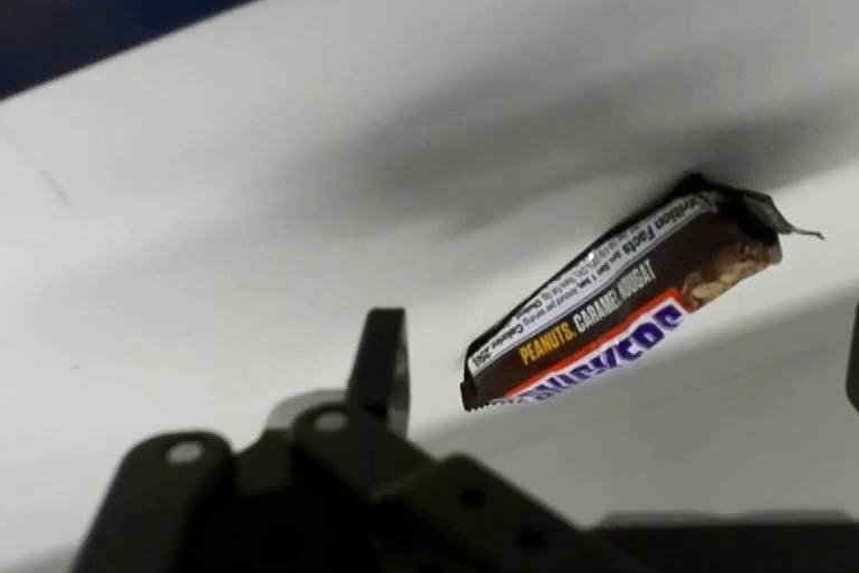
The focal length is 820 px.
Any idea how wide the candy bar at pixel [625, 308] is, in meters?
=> 0.034 meters
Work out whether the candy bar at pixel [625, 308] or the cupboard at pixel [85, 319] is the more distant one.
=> the candy bar
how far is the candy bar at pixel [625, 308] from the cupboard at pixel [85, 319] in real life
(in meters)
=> 0.139 meters
